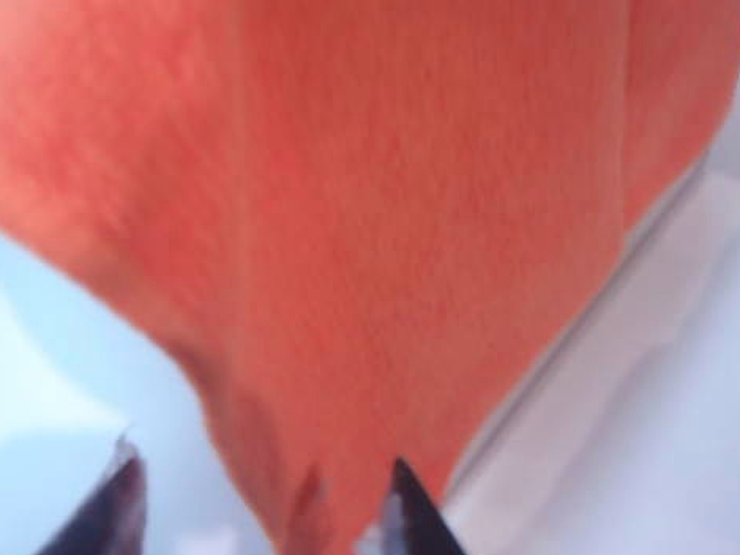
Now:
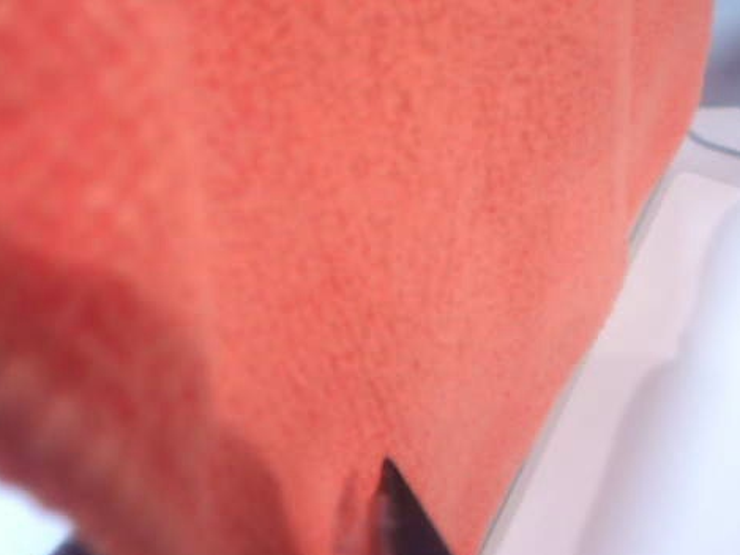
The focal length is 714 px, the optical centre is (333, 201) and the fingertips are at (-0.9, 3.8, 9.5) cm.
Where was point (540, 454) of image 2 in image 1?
[532, 400]
